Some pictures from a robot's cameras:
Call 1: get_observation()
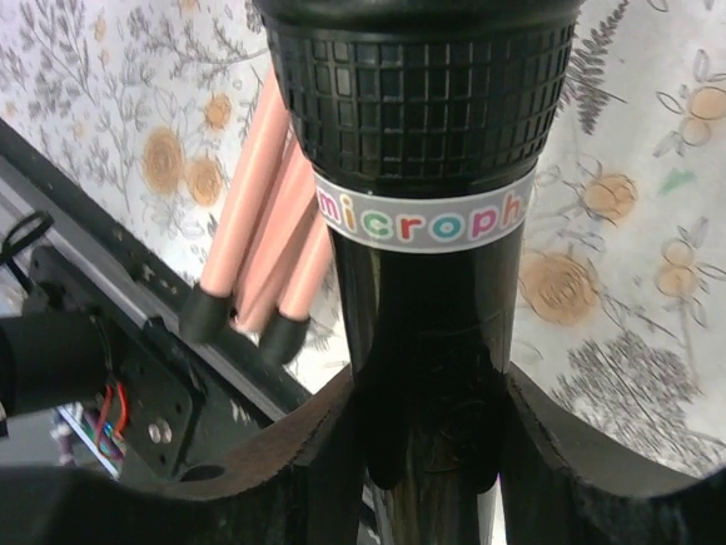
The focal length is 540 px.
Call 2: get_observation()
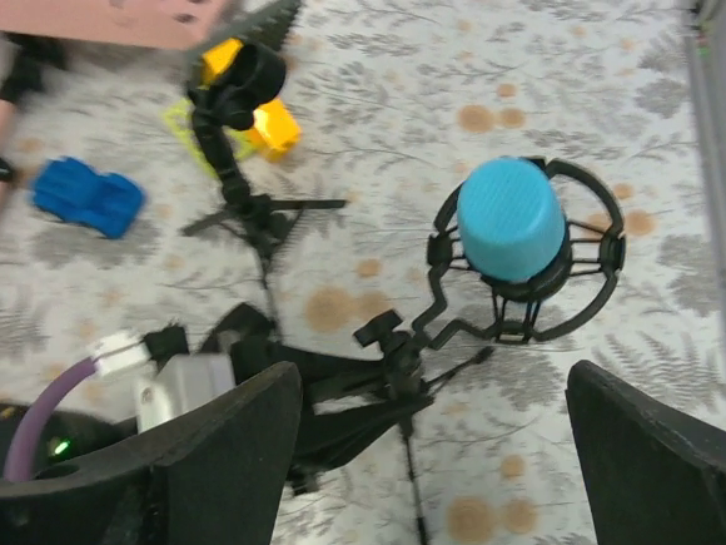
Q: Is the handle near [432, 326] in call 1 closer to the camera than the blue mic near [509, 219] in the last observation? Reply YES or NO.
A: YES.
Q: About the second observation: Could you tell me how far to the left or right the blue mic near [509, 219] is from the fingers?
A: 0.028 m right.
